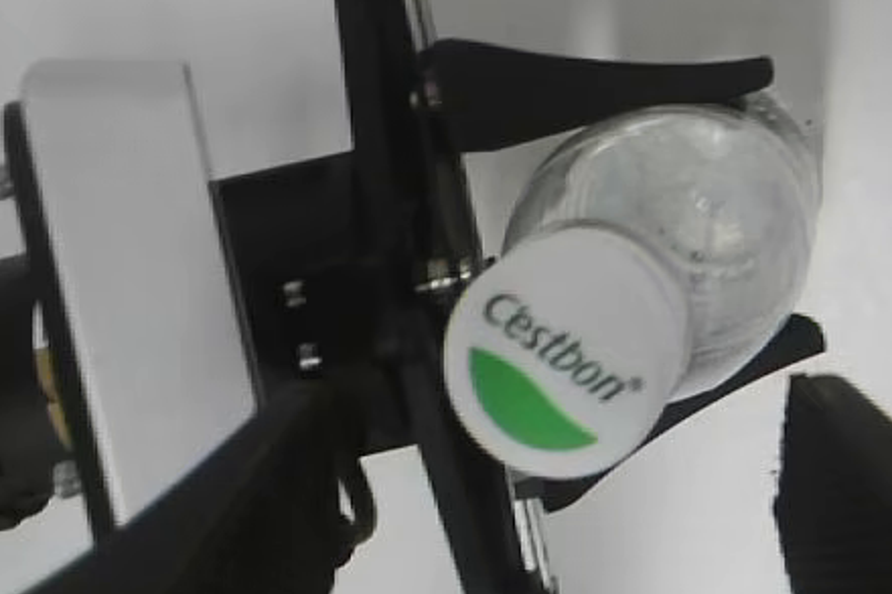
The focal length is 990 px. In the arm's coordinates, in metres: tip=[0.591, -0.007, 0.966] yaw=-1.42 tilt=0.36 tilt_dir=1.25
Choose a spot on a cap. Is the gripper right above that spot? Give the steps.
Cap: pixel (560, 367)
Spot straight below the gripper: (589, 409)
Error right in the picture ≈ -0.004 m
Error up in the picture ≈ 0.006 m
Picture right, in the arm's axes = (cos(yaw), sin(yaw)) = (cos(-1.42), sin(-1.42)) = (0.150, -0.989)
Picture up, in the arm's axes = (-sin(yaw), cos(yaw)) = (0.989, 0.150)
Move = error right * picture right + error up * picture up = -0.004 * (0.150, -0.989) + 0.006 * (0.989, 0.150) = (0.005, 0.005) m
Target = tip + move = (0.591, -0.007) + (0.005, 0.005) = (0.596, -0.002) m
Distance to move = sqrt(0.005^2 + 0.005^2) = 0.007 m
Lined up (within 0.02 m)? 0.007 < 0.02, so yes
